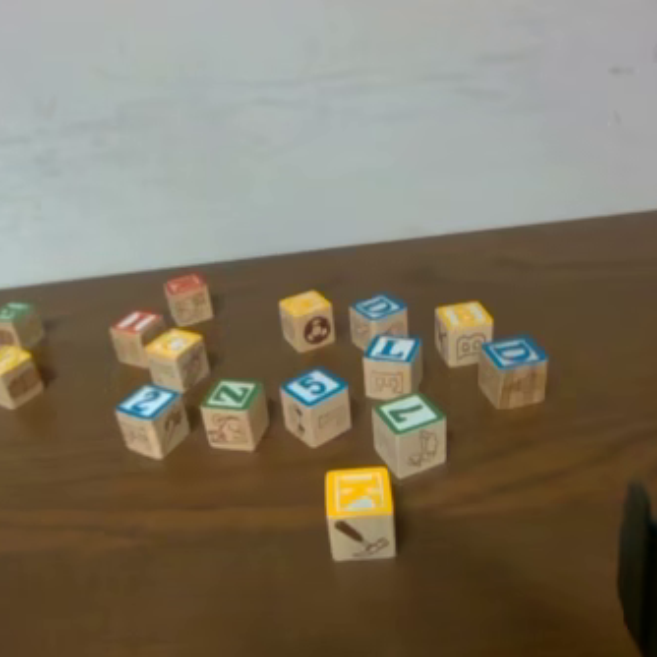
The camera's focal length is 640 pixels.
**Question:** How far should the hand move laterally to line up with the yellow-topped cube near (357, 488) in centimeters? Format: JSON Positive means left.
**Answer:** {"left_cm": -3.2}

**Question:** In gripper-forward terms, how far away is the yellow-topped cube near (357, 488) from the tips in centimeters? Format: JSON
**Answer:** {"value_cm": 17.2}

